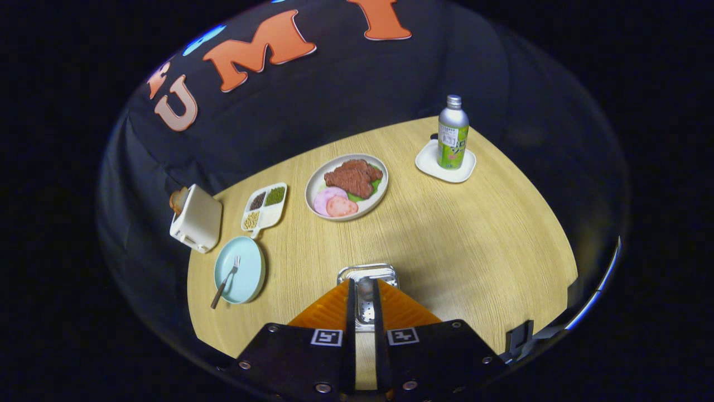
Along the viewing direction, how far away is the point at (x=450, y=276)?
Roughly 270mm
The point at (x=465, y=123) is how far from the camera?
Roughly 274mm
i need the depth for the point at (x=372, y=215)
Roughly 382mm
